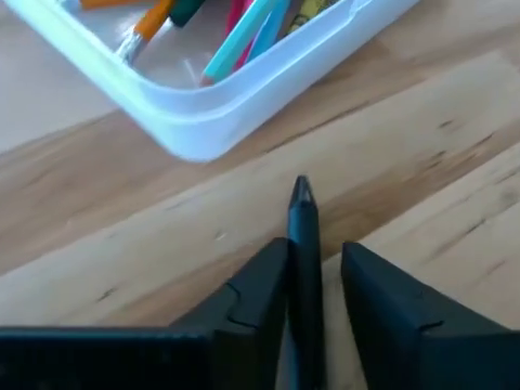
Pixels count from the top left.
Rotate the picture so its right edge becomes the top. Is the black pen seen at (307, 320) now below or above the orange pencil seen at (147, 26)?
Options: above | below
above
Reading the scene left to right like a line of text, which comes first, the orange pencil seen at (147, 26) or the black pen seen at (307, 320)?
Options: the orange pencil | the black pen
the orange pencil
